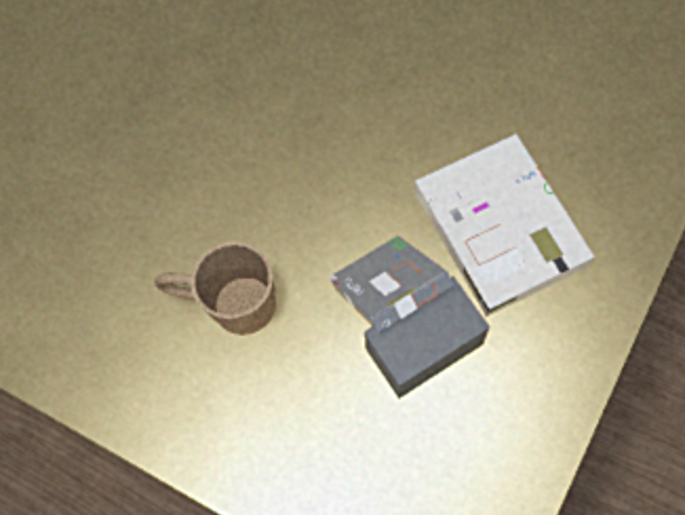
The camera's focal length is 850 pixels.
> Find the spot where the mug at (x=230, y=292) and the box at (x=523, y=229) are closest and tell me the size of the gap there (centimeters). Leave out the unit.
16.6
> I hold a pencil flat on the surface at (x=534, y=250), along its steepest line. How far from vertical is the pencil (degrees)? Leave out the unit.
90
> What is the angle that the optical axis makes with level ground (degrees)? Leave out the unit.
68
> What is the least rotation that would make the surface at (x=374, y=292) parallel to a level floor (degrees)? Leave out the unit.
43
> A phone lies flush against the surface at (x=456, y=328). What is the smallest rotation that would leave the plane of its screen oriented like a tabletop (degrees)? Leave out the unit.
0
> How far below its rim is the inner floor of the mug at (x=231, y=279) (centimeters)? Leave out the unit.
7.0
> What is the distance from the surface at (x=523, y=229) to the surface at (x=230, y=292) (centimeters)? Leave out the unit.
28.6
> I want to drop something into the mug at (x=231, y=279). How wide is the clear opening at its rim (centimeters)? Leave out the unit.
6.5
